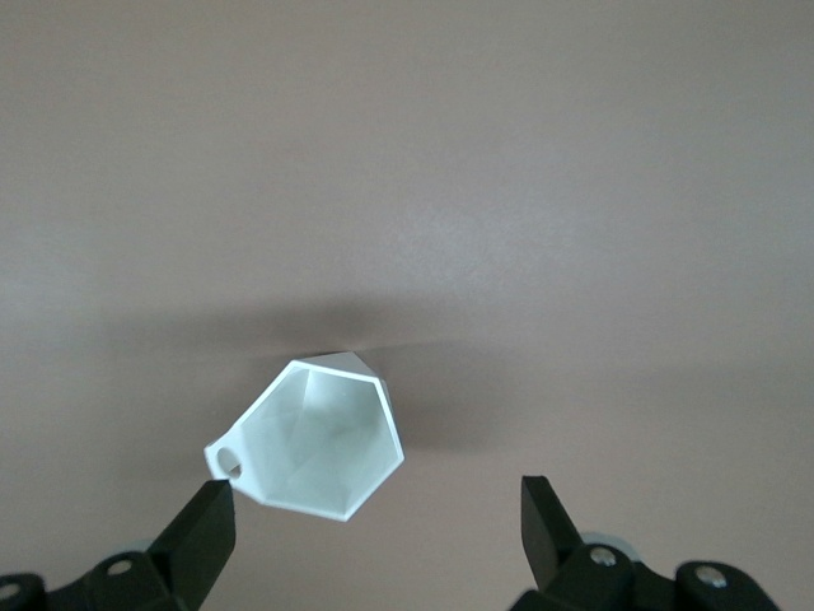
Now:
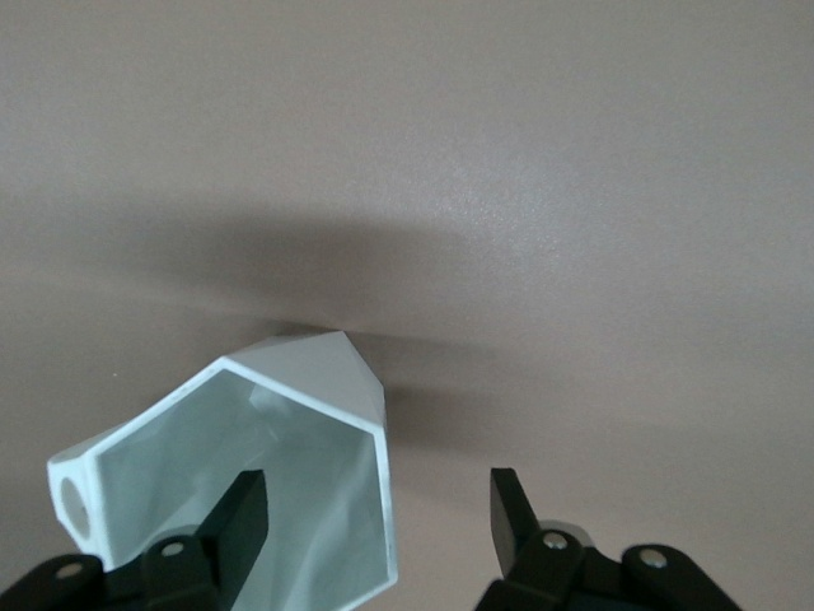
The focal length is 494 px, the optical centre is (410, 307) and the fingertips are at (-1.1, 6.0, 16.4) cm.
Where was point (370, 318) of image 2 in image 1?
[369, 340]
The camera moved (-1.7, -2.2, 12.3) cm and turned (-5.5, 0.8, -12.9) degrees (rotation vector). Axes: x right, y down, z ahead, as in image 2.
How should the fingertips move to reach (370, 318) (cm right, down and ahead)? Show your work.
Match in image 1: (369, 340)
Lens distortion: small
With the camera's turn undone = (369, 340) rotated by (5.5, -0.8, 12.9) degrees = (361, 282)
Shift in y = 282 − 318 = -36 px
Pixels from centre = 282 − 307 = -25 px
Depth = (focal length × move down − pixels from centre × move ahead) / shift = (494 × (-2.2) − (-25) × 12.3) / (-36) = (-1086.8 − (-307.5)) / (-36) = -779.3 / (-36) = 21.6 cm
Right of the camera = (x − centre x) × depth / focal length = (370 − 410) × 21.6 / 494 = -1.7 cm
Down from the camera = (y − centre y) × depth / focal length = (318 − 307) × 21.6 / 494 = 0.5 cm
From the fingertips = (right, down, depth) − fingertips = (-1.7, 0.5, 21.6) − (-1.1, 6.0, 16.4) = (-0.6, -5.5, 5.2) cm
Between the fingers? no
